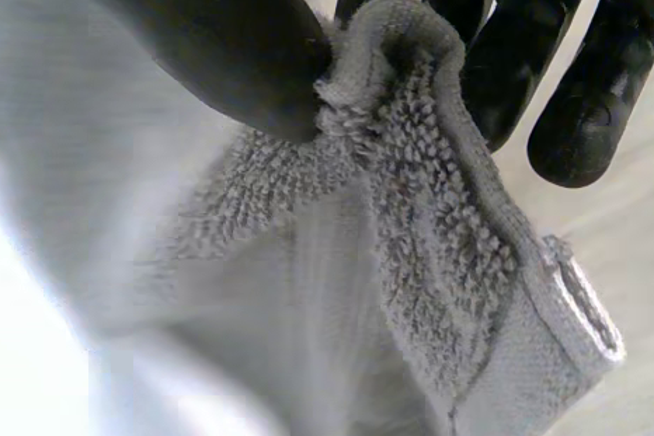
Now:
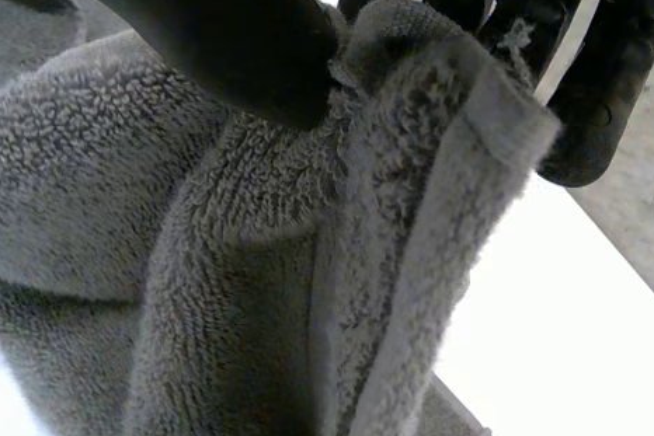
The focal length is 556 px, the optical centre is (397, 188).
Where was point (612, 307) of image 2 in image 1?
out of view
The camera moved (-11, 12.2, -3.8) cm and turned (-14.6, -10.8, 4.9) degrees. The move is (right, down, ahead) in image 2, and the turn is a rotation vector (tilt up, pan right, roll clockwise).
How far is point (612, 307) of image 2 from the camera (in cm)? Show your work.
Match in image 1: out of view, so can't triangulate
Estimated depth ≈ 56.0 cm
